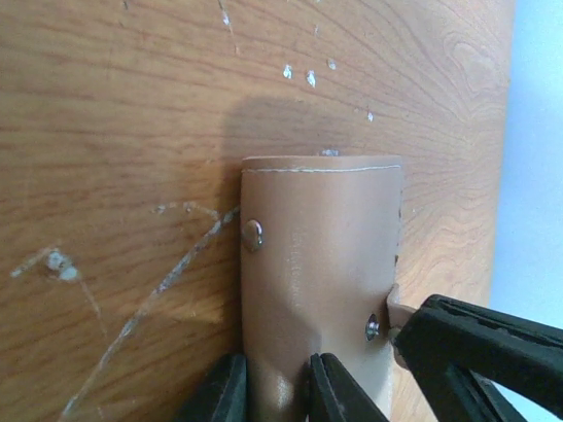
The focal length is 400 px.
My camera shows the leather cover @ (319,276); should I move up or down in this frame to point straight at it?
Up.
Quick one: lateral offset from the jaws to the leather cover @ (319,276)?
Right by 1.0 cm.
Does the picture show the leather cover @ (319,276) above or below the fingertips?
Above.
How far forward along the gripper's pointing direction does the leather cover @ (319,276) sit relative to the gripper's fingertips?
0.5 cm.
